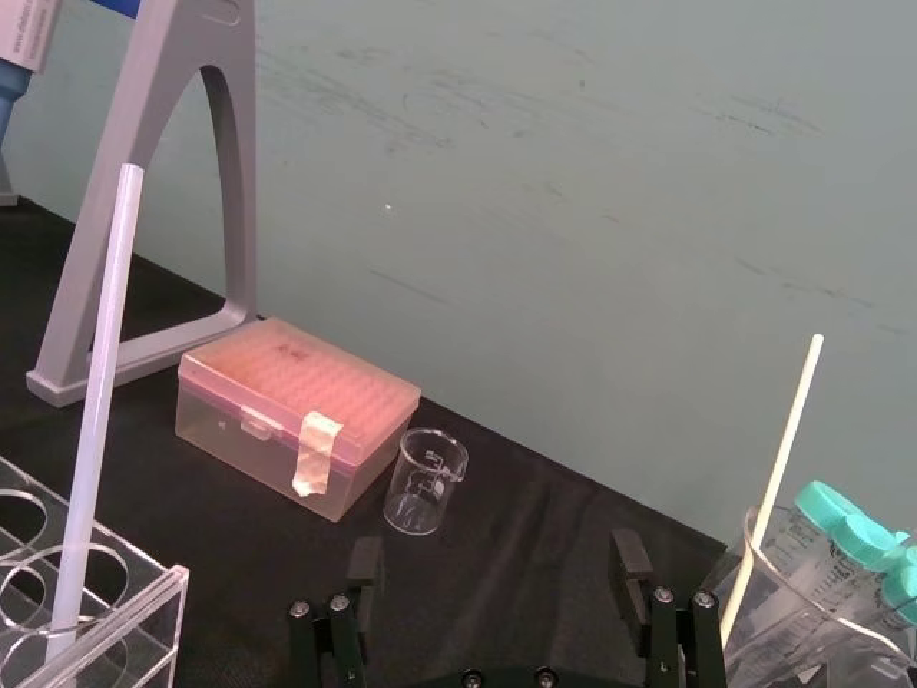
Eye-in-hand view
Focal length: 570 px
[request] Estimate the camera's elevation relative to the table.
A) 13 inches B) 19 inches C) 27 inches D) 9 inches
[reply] D
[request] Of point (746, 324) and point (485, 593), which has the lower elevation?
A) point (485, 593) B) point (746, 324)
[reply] A
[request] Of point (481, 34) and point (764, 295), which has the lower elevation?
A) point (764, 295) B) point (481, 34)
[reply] A
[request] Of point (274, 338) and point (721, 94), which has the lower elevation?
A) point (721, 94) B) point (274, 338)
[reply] B
